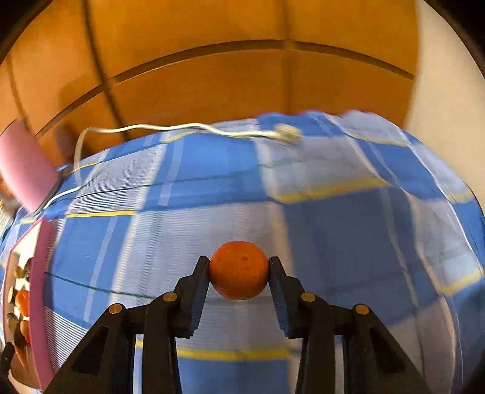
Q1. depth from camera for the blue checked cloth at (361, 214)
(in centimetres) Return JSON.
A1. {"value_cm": 17.2}

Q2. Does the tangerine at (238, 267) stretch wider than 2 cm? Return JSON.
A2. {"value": true}

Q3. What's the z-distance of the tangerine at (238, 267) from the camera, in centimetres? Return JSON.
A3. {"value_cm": 9.8}

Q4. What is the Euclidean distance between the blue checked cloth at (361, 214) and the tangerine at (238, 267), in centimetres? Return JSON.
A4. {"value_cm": 15.6}

